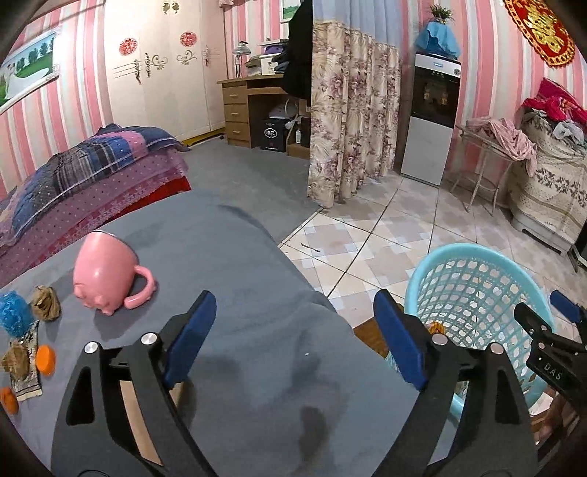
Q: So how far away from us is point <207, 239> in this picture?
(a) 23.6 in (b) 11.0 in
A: (b) 11.0 in
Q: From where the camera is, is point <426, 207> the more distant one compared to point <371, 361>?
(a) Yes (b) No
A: (a) Yes
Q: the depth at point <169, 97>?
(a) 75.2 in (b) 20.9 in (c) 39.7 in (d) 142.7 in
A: (a) 75.2 in
